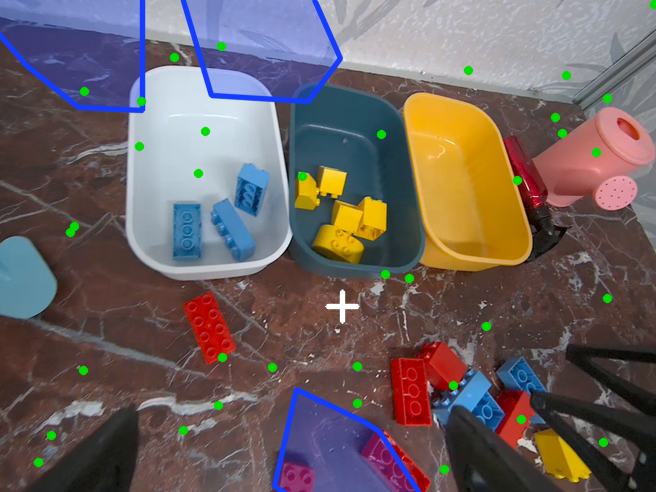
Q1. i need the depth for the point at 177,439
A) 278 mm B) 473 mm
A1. A)

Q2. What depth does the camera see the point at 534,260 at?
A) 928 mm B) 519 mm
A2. B)

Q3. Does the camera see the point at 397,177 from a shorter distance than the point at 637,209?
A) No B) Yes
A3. B)

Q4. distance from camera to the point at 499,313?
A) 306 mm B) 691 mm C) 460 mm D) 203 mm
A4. C)

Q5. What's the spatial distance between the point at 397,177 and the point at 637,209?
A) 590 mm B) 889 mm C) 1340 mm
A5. A)

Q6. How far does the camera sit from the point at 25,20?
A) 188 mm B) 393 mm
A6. B)

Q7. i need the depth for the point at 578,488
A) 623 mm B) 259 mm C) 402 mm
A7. C)

